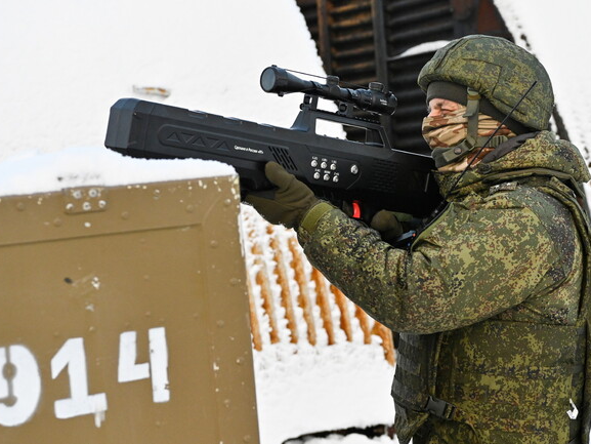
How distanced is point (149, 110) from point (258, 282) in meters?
2.21

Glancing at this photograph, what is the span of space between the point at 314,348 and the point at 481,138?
2.05 metres

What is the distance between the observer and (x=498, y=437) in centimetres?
182

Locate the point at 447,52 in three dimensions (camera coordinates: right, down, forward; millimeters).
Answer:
(439, -489, 2032)

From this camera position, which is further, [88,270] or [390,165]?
[390,165]

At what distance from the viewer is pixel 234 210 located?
1471 millimetres

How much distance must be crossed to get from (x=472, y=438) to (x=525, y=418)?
0.15 m

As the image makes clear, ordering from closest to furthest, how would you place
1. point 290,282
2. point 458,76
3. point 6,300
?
point 6,300
point 458,76
point 290,282

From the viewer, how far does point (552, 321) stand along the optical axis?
1.79 meters

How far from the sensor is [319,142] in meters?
1.98

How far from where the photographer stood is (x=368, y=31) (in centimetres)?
509

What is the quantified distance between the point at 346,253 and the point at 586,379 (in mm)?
797

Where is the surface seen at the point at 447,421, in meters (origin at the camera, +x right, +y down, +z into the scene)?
(0.41, 0.54, 1.91)

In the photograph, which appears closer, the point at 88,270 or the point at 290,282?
the point at 88,270

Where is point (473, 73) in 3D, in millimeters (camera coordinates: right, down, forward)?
(492, -410, 1938)

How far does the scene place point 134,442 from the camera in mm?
1405

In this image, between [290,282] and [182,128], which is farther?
[290,282]

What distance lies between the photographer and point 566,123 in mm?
4520

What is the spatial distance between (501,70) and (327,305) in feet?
6.85

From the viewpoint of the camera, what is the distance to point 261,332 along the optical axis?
3678 mm

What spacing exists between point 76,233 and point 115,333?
8.4 inches

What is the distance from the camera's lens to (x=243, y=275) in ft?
4.82

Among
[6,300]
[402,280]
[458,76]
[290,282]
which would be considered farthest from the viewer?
[290,282]
